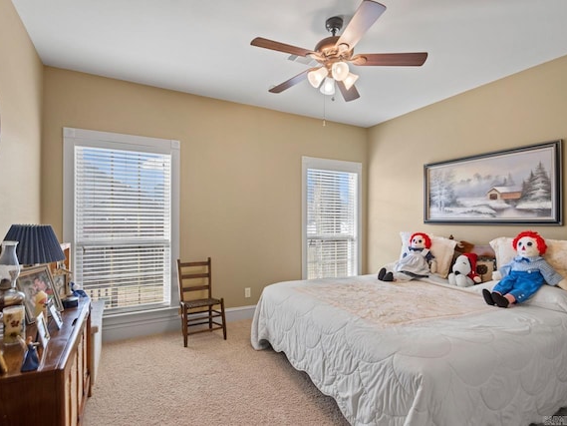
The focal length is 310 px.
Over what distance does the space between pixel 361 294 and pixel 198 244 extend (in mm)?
1963

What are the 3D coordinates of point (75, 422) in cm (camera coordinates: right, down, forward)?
(-108, 108, 159)

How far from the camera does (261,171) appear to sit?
13.5ft

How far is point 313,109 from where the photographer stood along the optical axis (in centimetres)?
419

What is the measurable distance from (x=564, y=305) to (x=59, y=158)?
14.5ft

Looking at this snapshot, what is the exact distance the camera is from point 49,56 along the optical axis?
2.77 m

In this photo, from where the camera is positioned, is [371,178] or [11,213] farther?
[371,178]

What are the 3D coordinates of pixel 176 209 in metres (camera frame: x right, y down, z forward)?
(-1.23, -0.05, 3.55)

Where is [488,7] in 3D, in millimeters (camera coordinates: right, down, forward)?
(1411, -1415, 2202)

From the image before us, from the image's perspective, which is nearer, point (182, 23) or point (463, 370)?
point (463, 370)

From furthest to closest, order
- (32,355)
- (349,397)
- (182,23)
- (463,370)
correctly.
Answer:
1. (182,23)
2. (349,397)
3. (463,370)
4. (32,355)

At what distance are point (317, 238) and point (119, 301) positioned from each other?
2665 mm

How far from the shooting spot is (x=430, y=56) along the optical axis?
2843 millimetres

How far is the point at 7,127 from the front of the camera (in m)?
1.94

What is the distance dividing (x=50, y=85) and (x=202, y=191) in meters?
1.79

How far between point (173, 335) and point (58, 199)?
1.84 meters

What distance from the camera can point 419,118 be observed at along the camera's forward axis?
4.20m

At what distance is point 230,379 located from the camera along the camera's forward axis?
8.30 feet

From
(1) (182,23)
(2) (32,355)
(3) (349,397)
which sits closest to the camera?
(2) (32,355)

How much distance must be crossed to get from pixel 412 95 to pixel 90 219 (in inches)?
151

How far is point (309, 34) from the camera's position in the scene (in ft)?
8.15

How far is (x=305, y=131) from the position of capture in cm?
447

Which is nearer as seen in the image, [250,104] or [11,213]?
[11,213]
